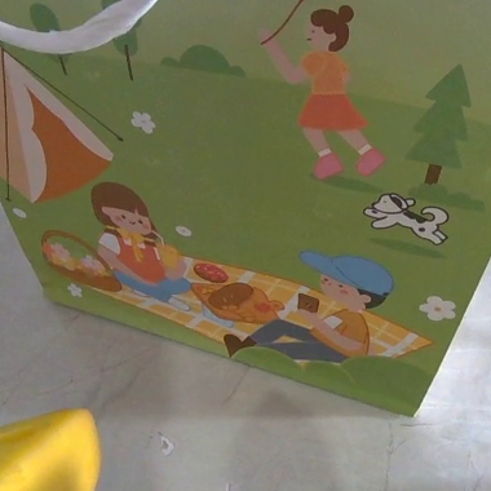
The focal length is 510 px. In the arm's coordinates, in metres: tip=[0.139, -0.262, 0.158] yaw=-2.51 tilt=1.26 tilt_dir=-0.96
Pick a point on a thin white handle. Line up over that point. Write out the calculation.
Thin white handle: at (116, 20)
Going straight down, the gripper lands: below the picture
Error right in the picture ≈ -0.054 m
Error up in the picture ≈ 0.094 m
Picture right, in the arm's axes = (cos(yaw), sin(yaw)) = (cos(-2.51), sin(-2.51)) = (-0.807, -0.590)
Picture up, in the arm's axes = (-sin(yaw), cos(yaw)) = (0.590, -0.807)
Move = error right × picture right + error up × picture up = -0.054 × (-0.807, -0.590) + 0.094 × (0.590, -0.807) = (0.099, -0.044) m
New position = tip + move = (0.139, -0.262) + (0.099, -0.044) = (0.238, -0.306) m
Length of the move = √(0.099² + (-0.044)²) = 0.108 m
Lined up before the move (within 0.02 m)? 0.108 ≥ 0.02, so no
